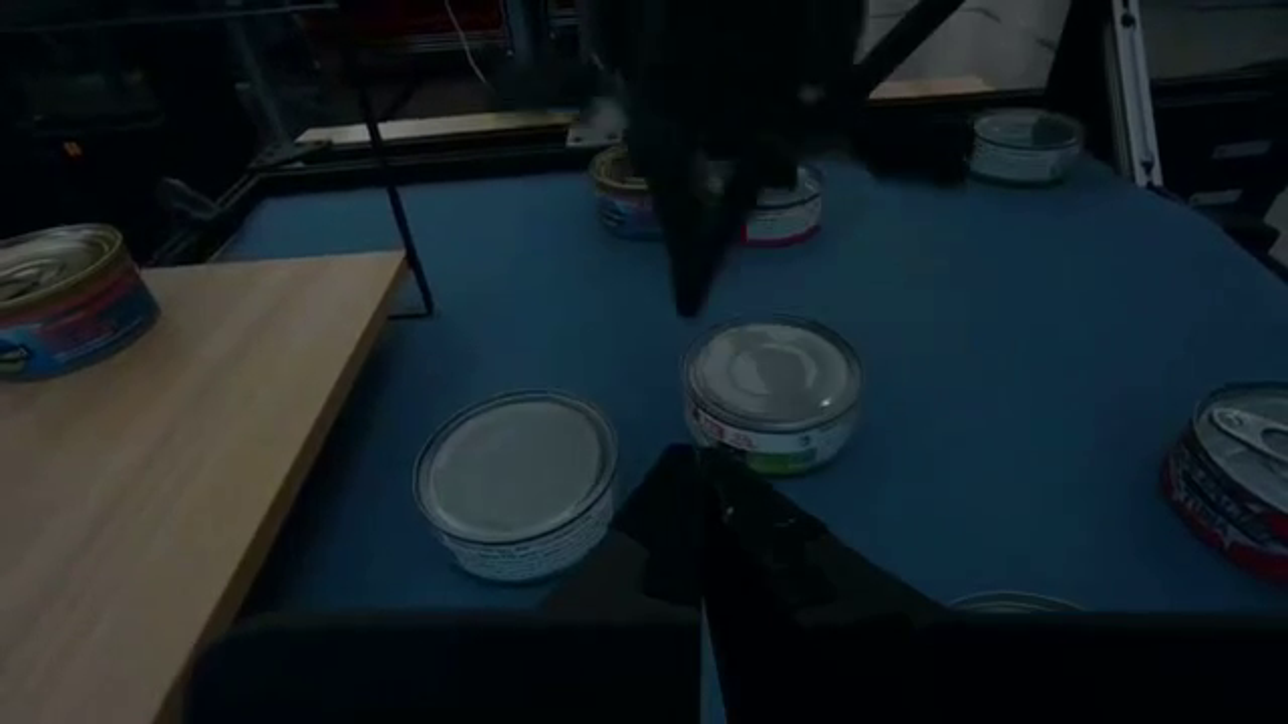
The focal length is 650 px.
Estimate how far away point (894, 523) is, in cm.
27.4
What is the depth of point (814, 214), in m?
0.46
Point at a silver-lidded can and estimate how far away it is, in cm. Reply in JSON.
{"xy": [771, 365], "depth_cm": 29.8}
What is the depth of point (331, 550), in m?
0.28
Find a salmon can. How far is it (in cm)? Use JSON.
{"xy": [1228, 459], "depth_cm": 24.7}
